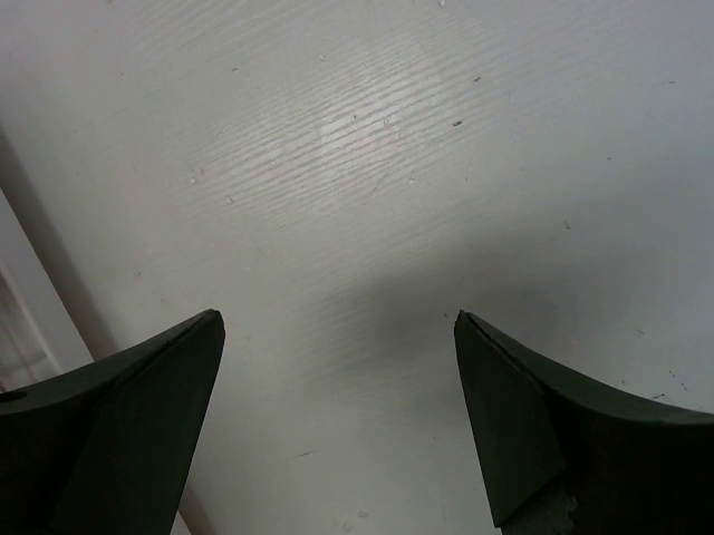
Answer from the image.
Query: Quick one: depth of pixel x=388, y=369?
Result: 247 mm or so.
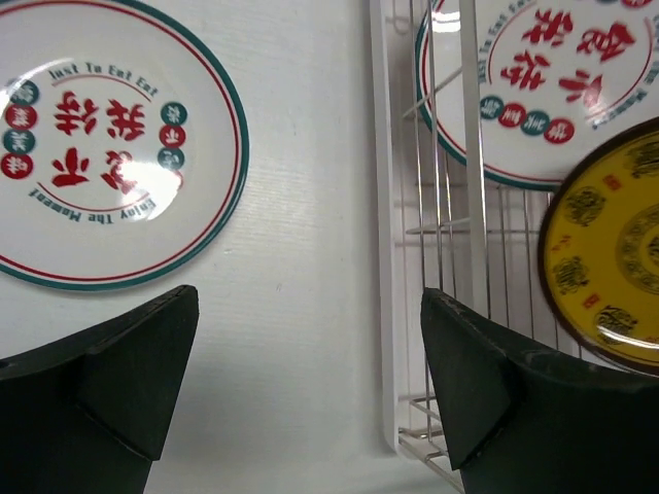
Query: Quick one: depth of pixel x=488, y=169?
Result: 270 mm or so.
